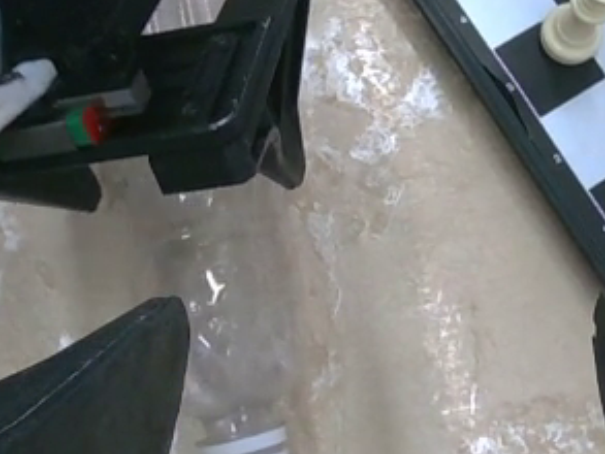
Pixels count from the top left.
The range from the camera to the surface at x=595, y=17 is 29.5 centimetres.
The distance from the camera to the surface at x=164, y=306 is 14.2 centimetres.
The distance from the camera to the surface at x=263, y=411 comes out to 33.1 centimetres.
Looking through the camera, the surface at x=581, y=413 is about 32.6 centimetres away.
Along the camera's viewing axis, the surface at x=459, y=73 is 35.3 centimetres out.
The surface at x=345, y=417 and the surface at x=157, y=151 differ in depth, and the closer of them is the surface at x=157, y=151.
